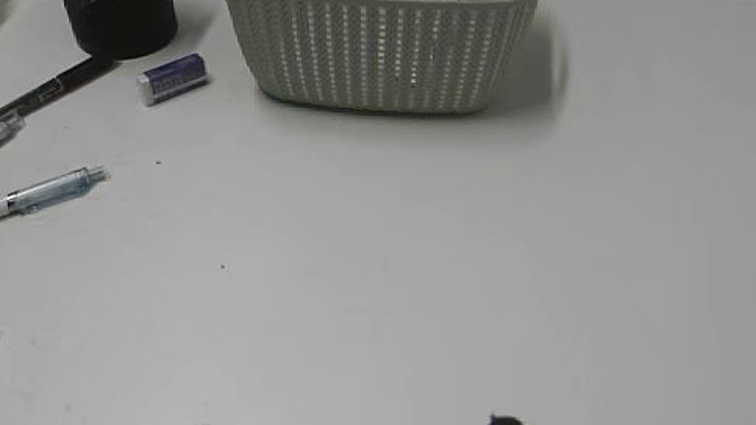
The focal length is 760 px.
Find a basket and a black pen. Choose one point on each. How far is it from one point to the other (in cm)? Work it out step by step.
Basket: pixel (420, 46), depth: about 48.2 cm
Black pen: pixel (82, 74), depth: about 55.7 cm
Difference across the image: about 23.9 cm
Depth difference = 55.7 - 48.2 = 7.5 cm
Straight-line distance = sqrt(difference across the image^2 + depth difference^2) = sqrt(23.9^2 + 7.5^2) = 25.0 cm
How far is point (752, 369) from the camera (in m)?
0.406
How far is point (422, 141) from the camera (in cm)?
52.0
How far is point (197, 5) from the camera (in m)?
0.620
